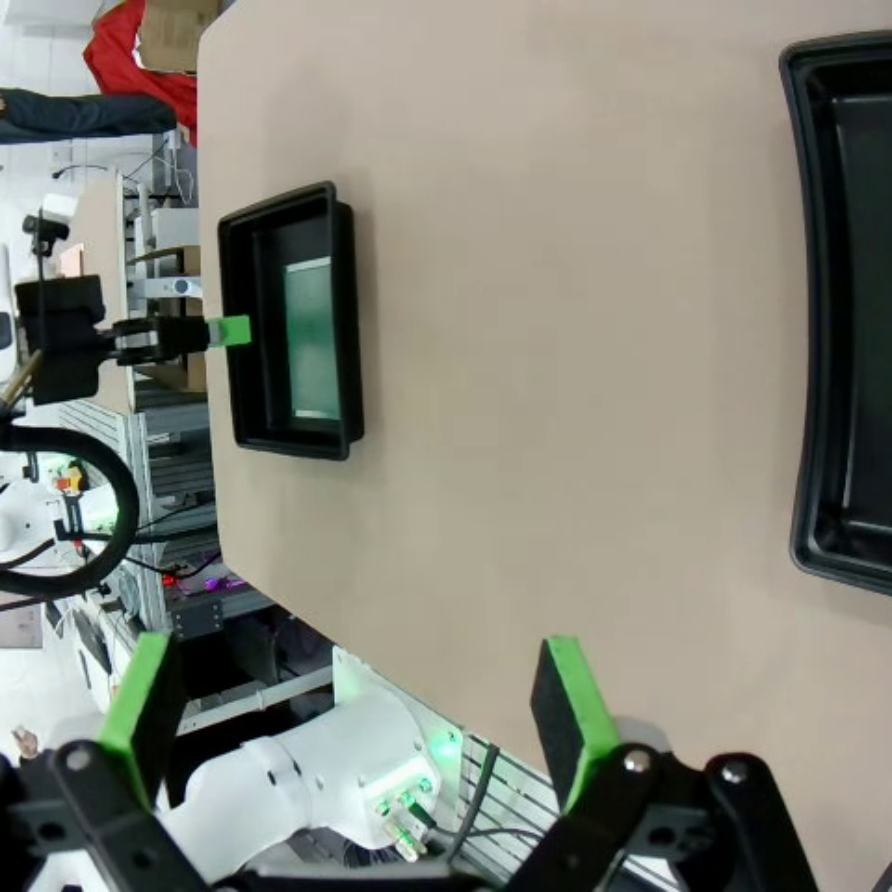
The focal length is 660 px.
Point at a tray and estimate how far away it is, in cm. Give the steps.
Position in the image: (285, 249)
Edge pixels: (283, 196), (298, 456)
Size in pixels = √((298 - 283)² + (456 - 196)²) = 260 px
Physical size ≈ 19.4 cm
Distance = focal length × physical size / size in pixels = 660 × 19.4 / 260 = 49.2 cm
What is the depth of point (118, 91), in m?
2.513
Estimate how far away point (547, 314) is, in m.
0.321
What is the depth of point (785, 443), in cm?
22.7
